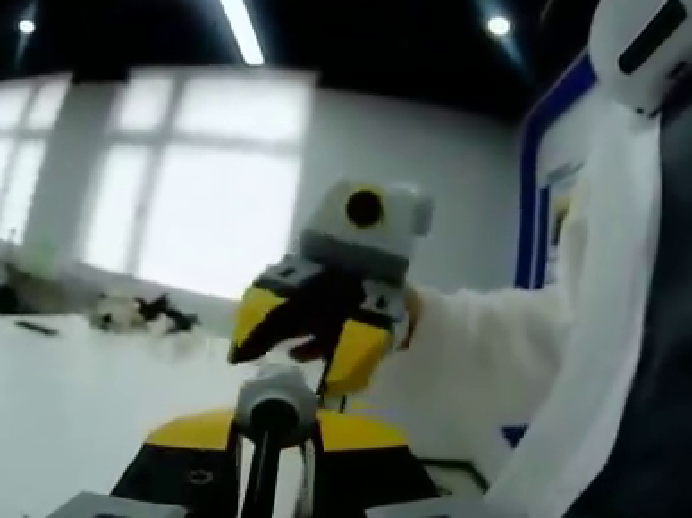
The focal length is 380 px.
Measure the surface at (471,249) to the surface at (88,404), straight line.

Approximately 7.9 feet.

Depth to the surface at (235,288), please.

Around 8.1 feet.

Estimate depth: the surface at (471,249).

Approximately 8.4 feet.

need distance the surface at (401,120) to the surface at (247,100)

Best guess: 3.8 feet.

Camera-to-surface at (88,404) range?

The surface at (88,404) sits about 2.1 feet away.

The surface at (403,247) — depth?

Looks like 0.8 feet.

